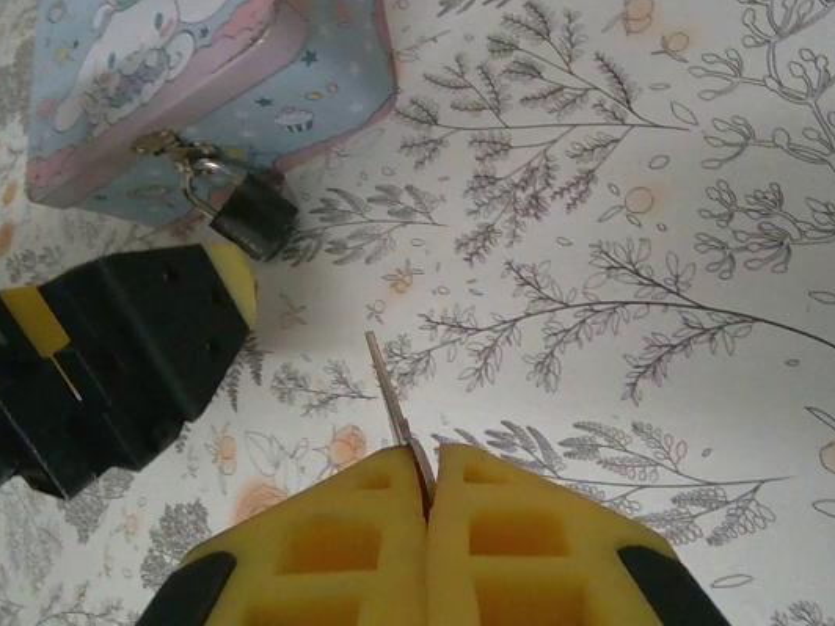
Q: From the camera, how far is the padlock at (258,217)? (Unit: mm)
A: roughly 275 millimeters
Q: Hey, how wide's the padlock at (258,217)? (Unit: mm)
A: roughly 31 millimeters
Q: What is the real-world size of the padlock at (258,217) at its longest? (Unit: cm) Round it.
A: roughly 5 centimeters
